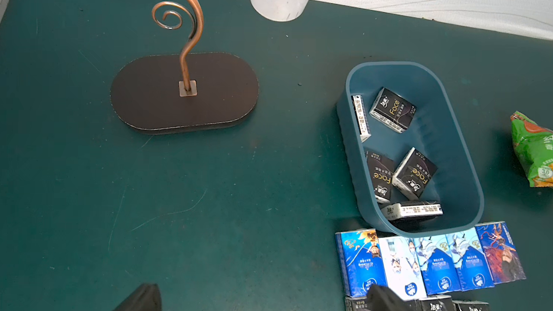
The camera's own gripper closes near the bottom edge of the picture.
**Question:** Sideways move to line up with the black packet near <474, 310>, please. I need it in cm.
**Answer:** 27.5 cm right

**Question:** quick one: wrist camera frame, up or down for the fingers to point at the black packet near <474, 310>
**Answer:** down

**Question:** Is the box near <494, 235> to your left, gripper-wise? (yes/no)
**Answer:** no

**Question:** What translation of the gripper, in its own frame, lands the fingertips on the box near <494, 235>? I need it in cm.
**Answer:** 33.0 cm right, 16.3 cm down, 21.0 cm forward

